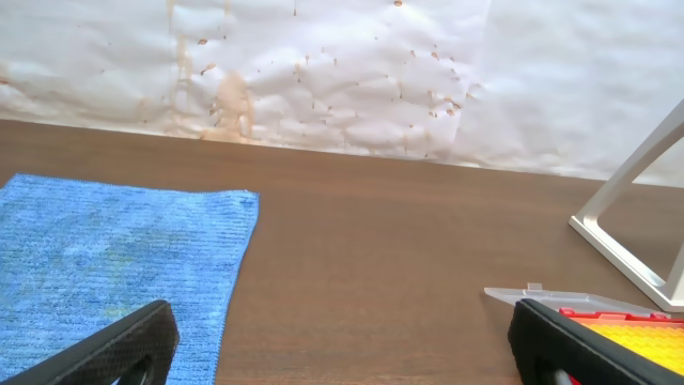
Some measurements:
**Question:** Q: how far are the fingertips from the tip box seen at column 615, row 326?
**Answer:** 28.1 cm

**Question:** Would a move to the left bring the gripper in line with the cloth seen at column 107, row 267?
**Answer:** Yes

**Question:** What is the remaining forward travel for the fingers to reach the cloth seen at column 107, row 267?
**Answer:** 16.8 cm

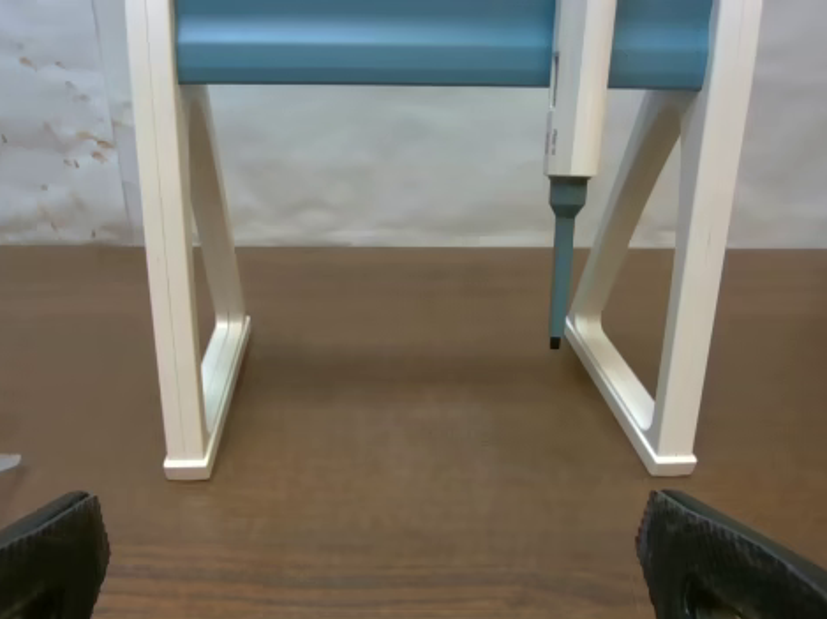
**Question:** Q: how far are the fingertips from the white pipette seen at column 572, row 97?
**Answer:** 22.8 cm

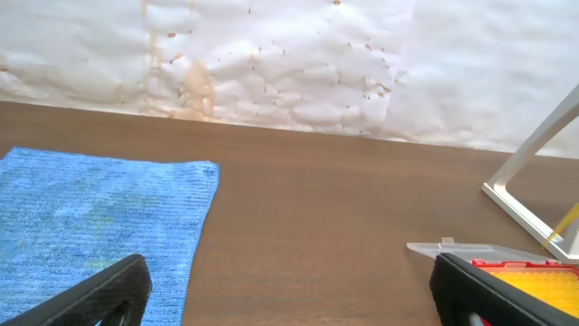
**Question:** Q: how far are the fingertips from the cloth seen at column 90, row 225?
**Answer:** 30.8 cm

